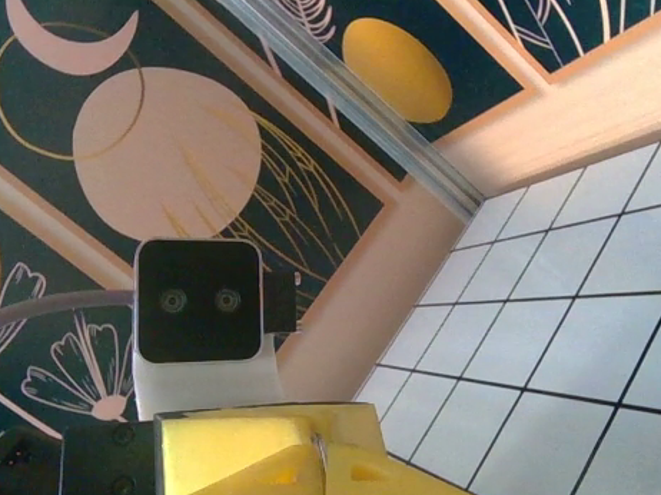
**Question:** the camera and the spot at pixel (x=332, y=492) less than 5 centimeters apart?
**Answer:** Nope.

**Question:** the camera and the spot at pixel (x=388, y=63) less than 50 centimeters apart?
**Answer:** Nope.

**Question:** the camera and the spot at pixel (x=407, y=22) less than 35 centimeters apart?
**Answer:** Nope.

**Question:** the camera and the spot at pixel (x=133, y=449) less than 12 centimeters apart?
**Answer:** Nope.

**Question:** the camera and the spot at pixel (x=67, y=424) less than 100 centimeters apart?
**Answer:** Yep.

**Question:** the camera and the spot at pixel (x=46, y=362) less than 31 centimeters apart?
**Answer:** Nope.

